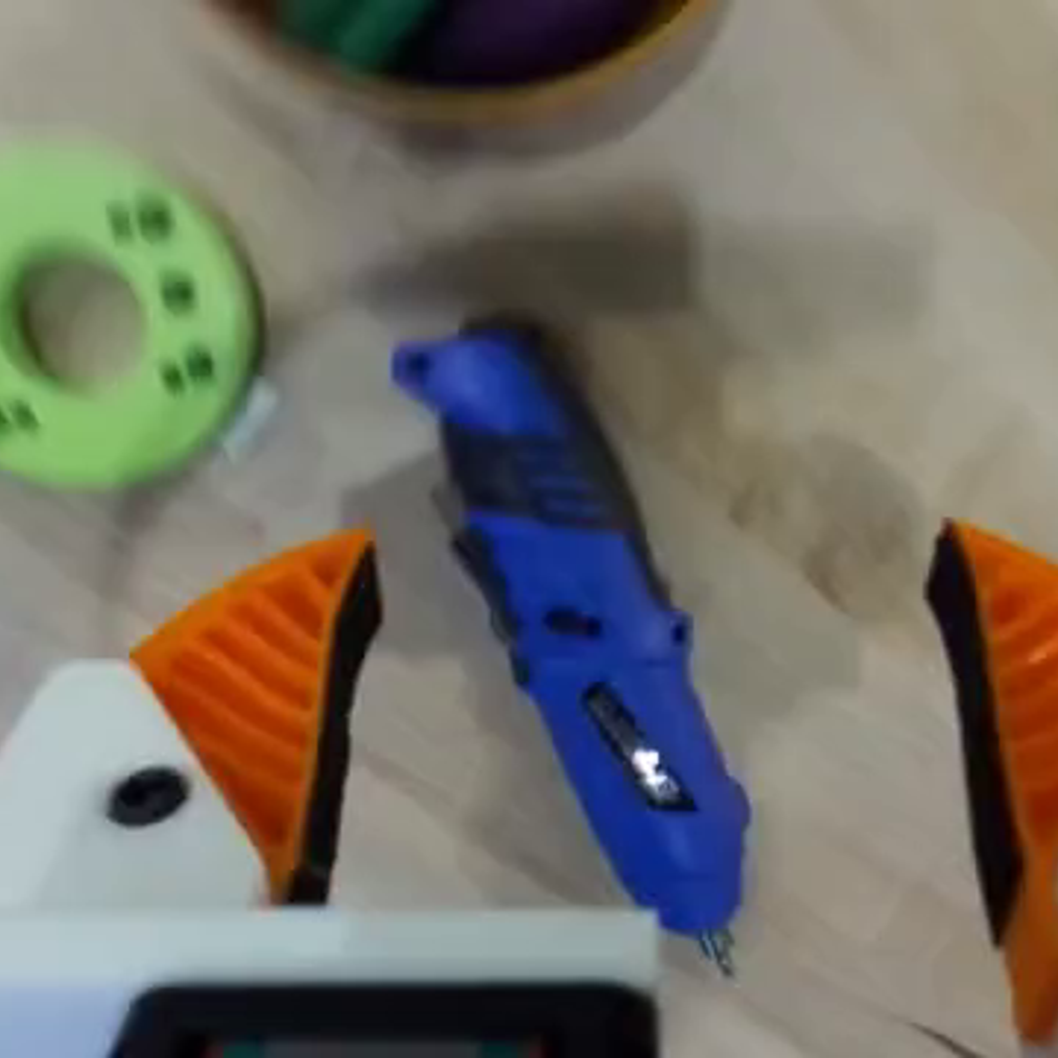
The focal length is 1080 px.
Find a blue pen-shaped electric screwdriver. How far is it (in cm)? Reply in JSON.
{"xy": [548, 524], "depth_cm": 30.6}
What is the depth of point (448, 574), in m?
0.342
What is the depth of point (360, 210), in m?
0.312
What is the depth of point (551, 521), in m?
0.306
